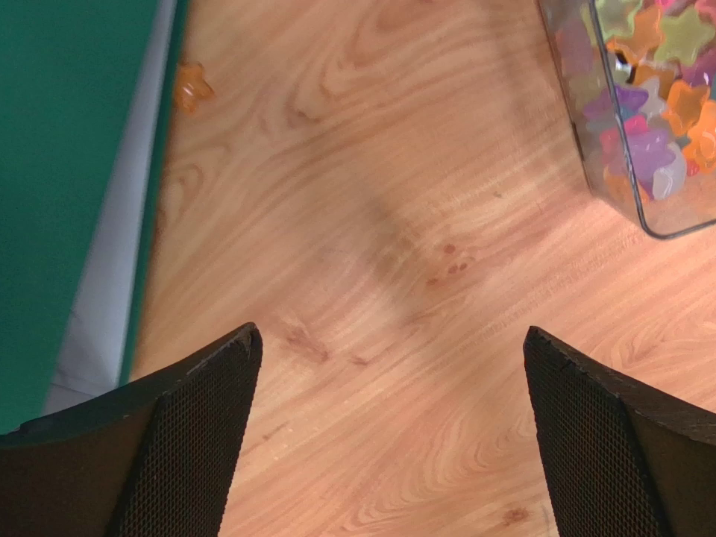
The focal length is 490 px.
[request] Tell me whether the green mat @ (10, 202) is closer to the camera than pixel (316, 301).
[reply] Yes
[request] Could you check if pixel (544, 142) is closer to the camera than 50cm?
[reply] Yes
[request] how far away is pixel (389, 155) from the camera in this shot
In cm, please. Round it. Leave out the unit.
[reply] 22
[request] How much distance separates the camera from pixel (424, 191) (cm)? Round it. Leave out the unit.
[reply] 23
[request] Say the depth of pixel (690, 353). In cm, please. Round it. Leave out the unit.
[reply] 24
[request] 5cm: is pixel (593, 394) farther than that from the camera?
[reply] Yes
